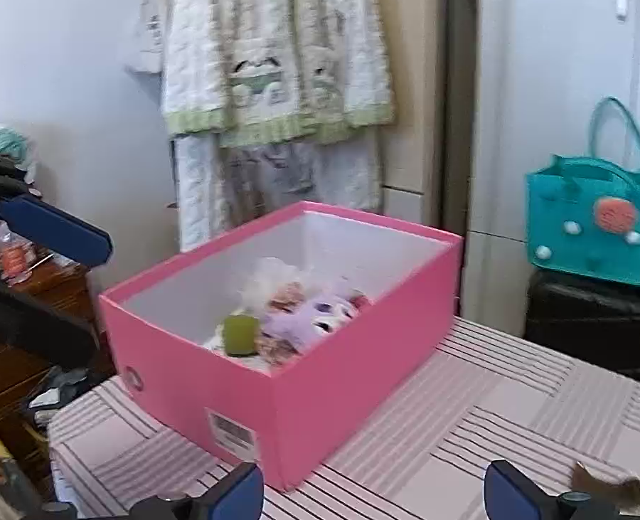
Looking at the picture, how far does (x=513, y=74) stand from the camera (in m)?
1.064

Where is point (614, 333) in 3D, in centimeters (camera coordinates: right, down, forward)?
(55.4, 12.3, 88.8)

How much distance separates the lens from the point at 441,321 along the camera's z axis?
51.8 centimetres

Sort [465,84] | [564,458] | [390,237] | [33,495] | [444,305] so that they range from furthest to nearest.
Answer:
[465,84], [33,495], [390,237], [444,305], [564,458]

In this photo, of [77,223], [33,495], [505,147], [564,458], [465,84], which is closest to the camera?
[77,223]

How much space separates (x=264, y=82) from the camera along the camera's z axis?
109.8cm

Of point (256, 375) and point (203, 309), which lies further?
point (203, 309)

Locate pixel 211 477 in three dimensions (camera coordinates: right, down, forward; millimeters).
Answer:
(-86, 163, 377)

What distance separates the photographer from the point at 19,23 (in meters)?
1.211

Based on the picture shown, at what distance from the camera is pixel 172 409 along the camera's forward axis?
0.410 metres

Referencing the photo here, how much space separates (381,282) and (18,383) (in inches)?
37.92

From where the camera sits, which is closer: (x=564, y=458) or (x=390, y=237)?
(x=564, y=458)

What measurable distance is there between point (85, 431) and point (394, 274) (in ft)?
1.170

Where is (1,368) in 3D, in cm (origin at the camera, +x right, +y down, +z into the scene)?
(-74.5, 21.3, 105.5)

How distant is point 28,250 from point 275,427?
1.081m

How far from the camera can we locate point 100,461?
39.3cm

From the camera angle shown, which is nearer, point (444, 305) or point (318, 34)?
point (444, 305)

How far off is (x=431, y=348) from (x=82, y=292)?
38.56 inches

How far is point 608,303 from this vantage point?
2.913 ft

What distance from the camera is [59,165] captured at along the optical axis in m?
1.433

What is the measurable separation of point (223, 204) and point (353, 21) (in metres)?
0.534

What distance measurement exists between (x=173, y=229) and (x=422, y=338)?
143.5 cm

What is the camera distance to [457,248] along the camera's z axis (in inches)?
20.01
